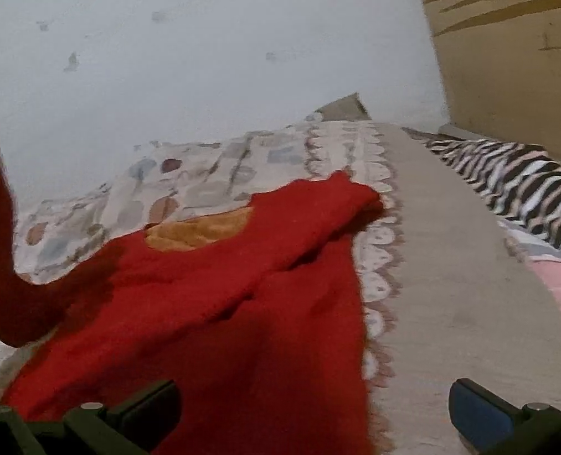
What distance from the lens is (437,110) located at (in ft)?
4.886

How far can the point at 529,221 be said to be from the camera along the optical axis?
0.455 m

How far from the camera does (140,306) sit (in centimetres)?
39.7

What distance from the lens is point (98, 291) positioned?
0.475m

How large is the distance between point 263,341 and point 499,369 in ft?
0.490

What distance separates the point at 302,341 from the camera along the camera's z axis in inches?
9.80

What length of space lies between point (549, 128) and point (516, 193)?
0.462 metres

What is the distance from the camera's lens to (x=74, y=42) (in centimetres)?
145.4

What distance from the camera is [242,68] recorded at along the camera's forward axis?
148.7 cm

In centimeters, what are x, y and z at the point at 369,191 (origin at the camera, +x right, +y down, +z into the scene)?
(9.8, -4.1, 45.3)

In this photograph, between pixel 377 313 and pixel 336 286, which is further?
pixel 336 286

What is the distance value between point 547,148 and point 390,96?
75.1cm

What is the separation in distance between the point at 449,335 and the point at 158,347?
0.224 m

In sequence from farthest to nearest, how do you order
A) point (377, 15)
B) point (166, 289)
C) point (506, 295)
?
point (377, 15) → point (166, 289) → point (506, 295)

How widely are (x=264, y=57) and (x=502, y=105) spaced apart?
2.831ft

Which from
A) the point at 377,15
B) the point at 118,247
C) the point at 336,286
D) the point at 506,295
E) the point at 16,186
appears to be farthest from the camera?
the point at 16,186

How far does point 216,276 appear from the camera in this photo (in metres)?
0.403

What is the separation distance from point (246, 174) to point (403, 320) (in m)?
0.500

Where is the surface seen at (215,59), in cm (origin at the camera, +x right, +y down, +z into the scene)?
(-25.3, -64.5, 148.0)

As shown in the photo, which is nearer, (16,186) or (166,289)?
(166,289)

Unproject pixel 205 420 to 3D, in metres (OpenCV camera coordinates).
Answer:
(-0.043, 0.106, 0.210)

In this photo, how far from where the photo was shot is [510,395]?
173 millimetres
